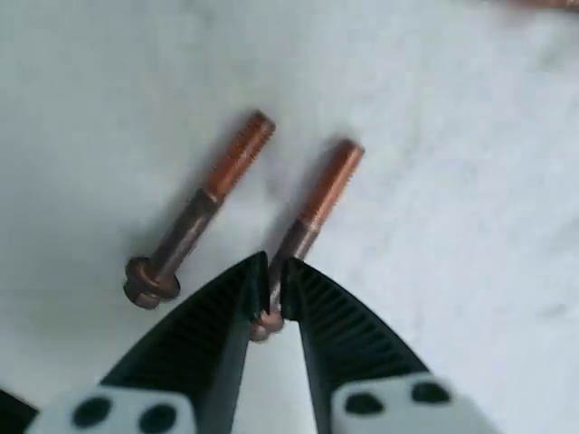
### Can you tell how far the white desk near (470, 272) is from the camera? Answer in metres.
0.146 metres

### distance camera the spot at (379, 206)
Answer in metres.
0.138 metres

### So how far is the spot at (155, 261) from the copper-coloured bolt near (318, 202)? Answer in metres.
0.063 metres

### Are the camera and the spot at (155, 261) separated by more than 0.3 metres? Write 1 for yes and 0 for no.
0

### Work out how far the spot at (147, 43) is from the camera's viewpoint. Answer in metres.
0.122 metres

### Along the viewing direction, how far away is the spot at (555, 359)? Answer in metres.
0.158 metres

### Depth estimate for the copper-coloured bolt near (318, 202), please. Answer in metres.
0.138 metres

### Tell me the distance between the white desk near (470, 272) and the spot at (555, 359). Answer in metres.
0.053 metres

